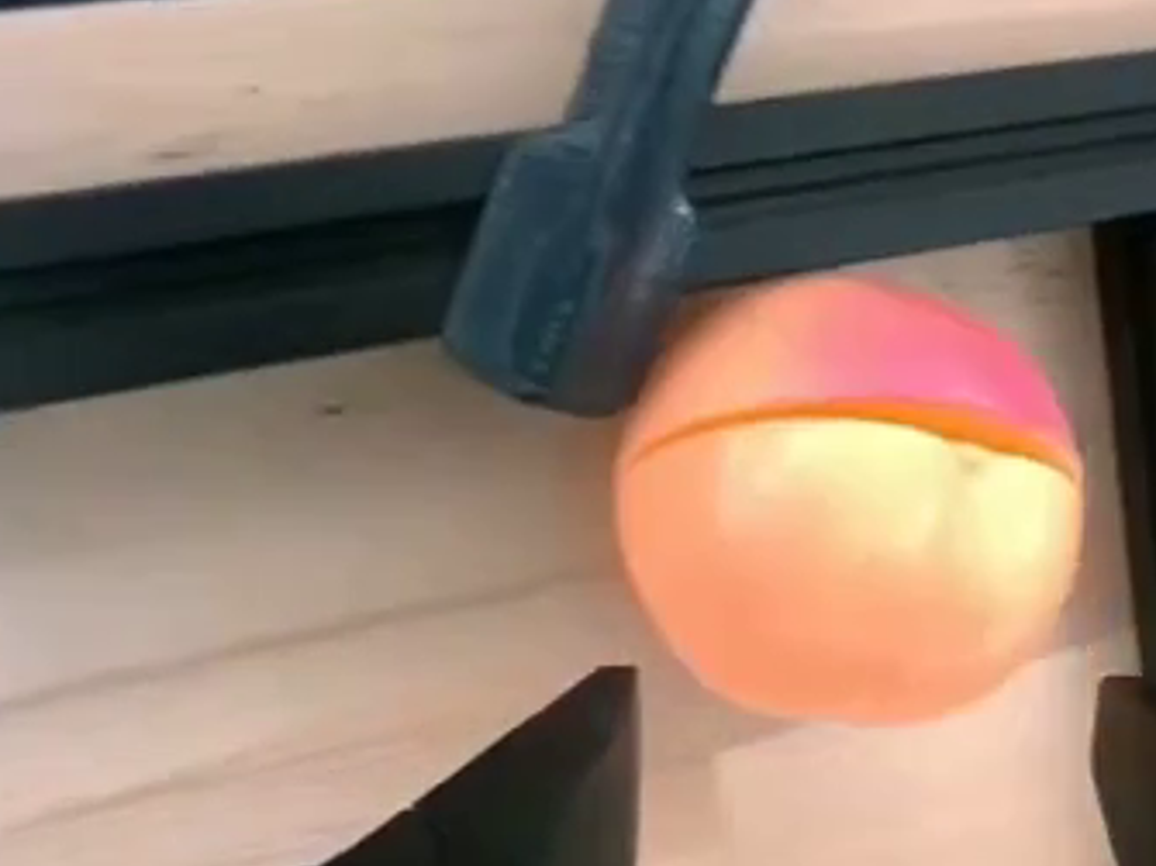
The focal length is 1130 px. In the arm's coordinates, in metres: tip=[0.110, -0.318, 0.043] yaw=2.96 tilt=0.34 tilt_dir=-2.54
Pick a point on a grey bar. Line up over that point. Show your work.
Grey bar: pixel (591, 229)
Spot straight below the gripper: (822, 696)
Offset right in the image ≈ -0.023 m
Offset up in the image ≈ 0.049 m
Image right, in the arm's axes = (cos(yaw), sin(yaw)) = (cos(2.96), sin(2.96)) = (-0.984, 0.181)
Image up, in the arm's axes = (-sin(yaw), cos(yaw)) = (-0.181, -0.984)
Move = offset right · image right + offset up · image up = -0.023 · (-0.984, 0.181) + 0.049 · (-0.181, -0.984) = (0.014, -0.052) m
Goal = tip + move = (0.110, -0.318) + (0.014, -0.052) = (0.124, -0.370) m
Distance to move = √(0.014² + (-0.052)²) = 0.054 m
Lined up before moving (within 0.02 m)? 0.054 ≥ 0.02, so no
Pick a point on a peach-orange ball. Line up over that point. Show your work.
Peach-orange ball: pixel (850, 546)
Spot straight below the gripper: (822, 696)
Offset right in the image ≈ 0.001 m
Offset up in the image ≈ 0.016 m
Image right, in the arm's axes = (cos(yaw), sin(yaw)) = (cos(2.96), sin(2.96)) = (-0.984, 0.181)
Image up, in the arm's axes = (-sin(yaw), cos(yaw)) = (-0.181, -0.984)
Move = offset right · image right + offset up · image up = 0.001 · (-0.984, 0.181) + 0.016 · (-0.181, -0.984) = (-0.004, -0.016) m
Goal = tip + move = (0.110, -0.318) + (-0.004, -0.016) = (0.106, -0.334) m
Distance to move = √((-0.004)² + (-0.016)²) = 0.016 m
Lined up before moving (within 0.02 m)? 0.016 < 0.02, so yes
